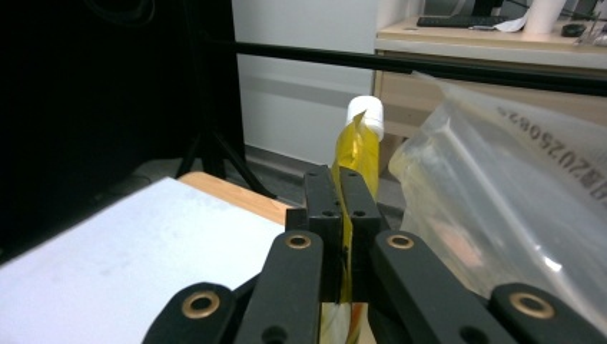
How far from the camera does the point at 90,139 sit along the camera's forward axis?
125.3 cm

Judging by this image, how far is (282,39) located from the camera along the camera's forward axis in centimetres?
137.0

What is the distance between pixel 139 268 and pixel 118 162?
1.198 m

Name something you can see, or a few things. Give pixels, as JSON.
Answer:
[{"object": "clear plastic bag", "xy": [503, 208]}]

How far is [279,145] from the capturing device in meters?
1.668

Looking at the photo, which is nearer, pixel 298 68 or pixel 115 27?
pixel 115 27

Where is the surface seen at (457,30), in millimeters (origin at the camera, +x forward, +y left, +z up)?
(1170, -586, 533)

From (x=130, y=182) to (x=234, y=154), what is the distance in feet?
1.861

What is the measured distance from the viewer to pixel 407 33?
114.5cm

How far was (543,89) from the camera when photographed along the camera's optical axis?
743mm

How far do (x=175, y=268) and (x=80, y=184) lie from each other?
120.4 cm

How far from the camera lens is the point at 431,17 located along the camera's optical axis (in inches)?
51.56

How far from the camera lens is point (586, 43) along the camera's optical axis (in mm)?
944

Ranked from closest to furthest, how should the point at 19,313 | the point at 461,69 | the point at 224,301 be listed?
the point at 224,301 < the point at 19,313 < the point at 461,69

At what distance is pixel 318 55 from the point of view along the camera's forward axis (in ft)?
3.356

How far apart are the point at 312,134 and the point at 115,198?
1000 millimetres

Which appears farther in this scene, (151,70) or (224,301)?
(151,70)

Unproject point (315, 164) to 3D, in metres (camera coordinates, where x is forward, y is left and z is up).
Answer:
(1.613, -0.068, 0.039)
